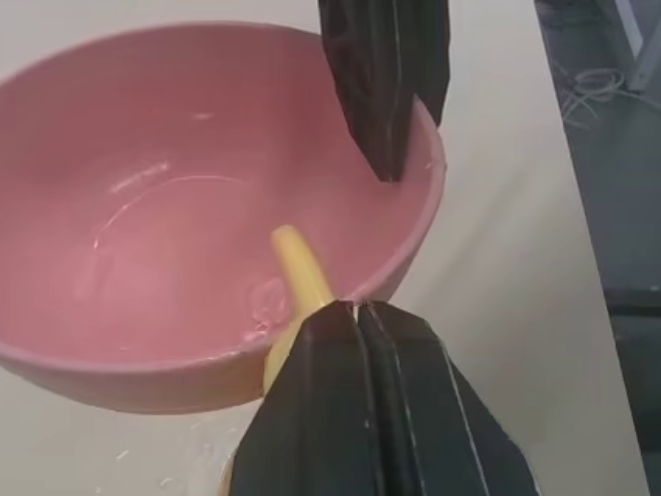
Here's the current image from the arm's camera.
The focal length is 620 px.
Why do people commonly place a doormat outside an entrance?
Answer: People place a doormat there so that dirt and moisture can be wiped from shoes before entering.
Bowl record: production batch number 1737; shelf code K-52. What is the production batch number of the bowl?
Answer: Batch number 1737
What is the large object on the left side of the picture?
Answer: It is a pink bowl.
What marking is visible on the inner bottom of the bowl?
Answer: A thin, curved line
Would you say the point at 437,450 lies more than 29 mm from where the camera is? Return a boolean.
Answer: true
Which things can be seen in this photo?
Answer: A pink bowl, a curved yellow object, dark gripper fingers, a pale table and some cables on the floor are in view.
